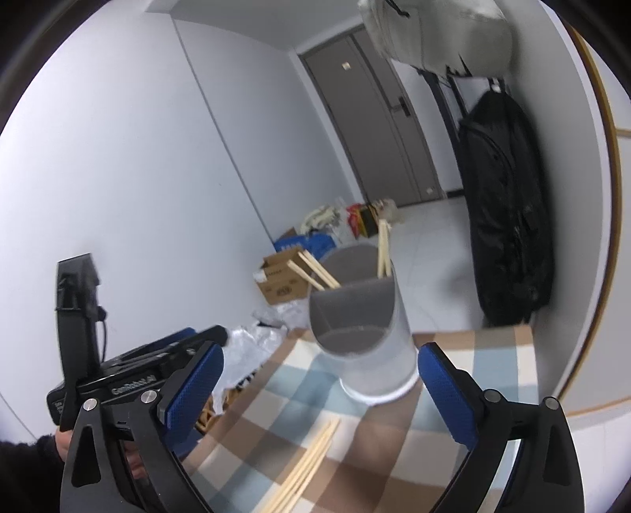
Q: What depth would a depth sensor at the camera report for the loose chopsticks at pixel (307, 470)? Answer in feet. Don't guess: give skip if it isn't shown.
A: 0.7 feet.
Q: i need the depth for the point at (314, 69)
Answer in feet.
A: 6.0 feet.
